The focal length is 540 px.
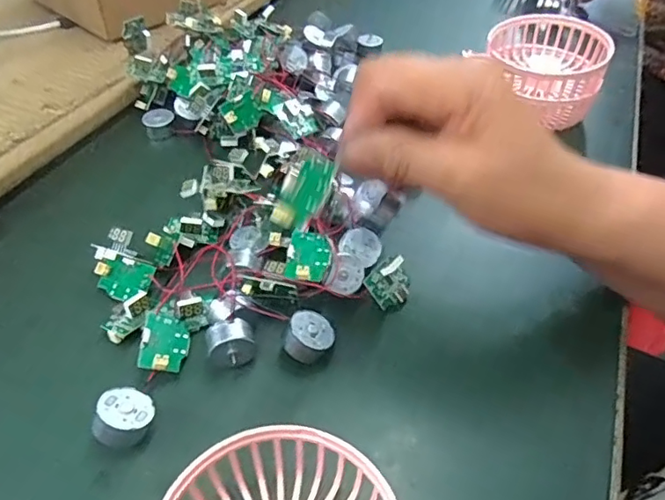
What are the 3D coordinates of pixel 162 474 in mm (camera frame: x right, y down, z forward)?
(-76, 100, 241)

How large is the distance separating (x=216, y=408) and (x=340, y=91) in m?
0.268

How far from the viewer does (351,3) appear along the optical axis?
27.36 inches

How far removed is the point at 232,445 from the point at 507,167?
156mm

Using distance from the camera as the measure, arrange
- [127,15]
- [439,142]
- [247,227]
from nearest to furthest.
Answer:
[439,142] < [247,227] < [127,15]

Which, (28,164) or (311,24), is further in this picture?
(311,24)

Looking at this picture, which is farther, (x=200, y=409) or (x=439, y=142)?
(x=200, y=409)

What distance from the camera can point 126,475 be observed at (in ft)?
0.788

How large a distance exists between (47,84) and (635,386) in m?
0.543

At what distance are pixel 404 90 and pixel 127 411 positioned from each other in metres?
0.183

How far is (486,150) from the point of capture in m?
0.216

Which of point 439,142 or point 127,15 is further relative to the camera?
point 127,15

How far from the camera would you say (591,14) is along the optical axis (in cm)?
59.4

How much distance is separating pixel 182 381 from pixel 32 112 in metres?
0.251

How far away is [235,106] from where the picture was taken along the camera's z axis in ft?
1.227

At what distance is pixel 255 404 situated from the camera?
10.70 inches

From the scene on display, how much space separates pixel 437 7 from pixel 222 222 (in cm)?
48.7

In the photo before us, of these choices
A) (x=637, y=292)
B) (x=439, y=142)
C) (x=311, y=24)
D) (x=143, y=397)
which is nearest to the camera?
(x=439, y=142)

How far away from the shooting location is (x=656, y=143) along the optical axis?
810 millimetres

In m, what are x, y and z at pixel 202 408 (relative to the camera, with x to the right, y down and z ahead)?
(-0.063, 0.077, 0.264)

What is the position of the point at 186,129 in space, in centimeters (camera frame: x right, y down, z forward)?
(-11.3, -9.3, 41.9)

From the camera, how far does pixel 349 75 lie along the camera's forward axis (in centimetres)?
41.9

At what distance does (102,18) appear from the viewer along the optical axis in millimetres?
455
